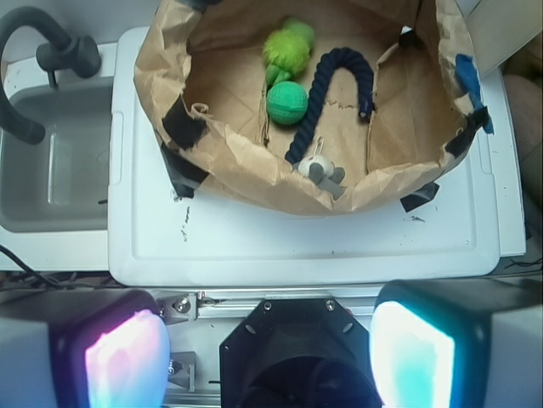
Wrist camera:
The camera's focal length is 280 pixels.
(1) How far is it from the white tray seen at <298, 247> over to point <206, 87> (m)? Use a full sentence. Answer "n/a" if you can't see it.
Solution: The distance of the white tray seen at <298, 247> from point <206, 87> is about 0.198 m.
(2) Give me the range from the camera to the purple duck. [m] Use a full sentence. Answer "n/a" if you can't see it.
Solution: n/a
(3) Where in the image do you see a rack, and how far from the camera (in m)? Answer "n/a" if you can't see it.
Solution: n/a
(4) Does this frame include the grey sink?
Solution: Yep.
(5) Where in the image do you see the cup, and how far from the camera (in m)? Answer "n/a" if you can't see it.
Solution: n/a
(6) What depth does the camera see point <286, 47> at (m)? Use a full sentence.
Solution: Seen from the camera, point <286, 47> lies at a depth of 0.266 m.
(7) How much distance separates the camera from point <176, 89> (m)? Use a full sentence.
Solution: Looking through the camera, point <176, 89> is about 0.181 m away.
